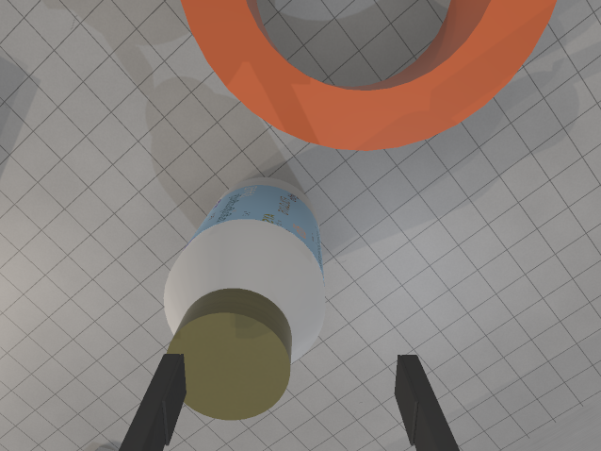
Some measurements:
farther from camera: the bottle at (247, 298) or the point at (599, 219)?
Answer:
point at (599, 219)
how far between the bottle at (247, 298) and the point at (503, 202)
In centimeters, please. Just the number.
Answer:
13.8
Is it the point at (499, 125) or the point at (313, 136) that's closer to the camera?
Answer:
point at (313, 136)
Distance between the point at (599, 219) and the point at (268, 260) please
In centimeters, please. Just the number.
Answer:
16.1
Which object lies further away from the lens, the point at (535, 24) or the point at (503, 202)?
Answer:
point at (503, 202)
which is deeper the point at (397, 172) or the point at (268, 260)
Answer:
point at (397, 172)
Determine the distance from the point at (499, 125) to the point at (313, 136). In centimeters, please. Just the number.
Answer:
9.2
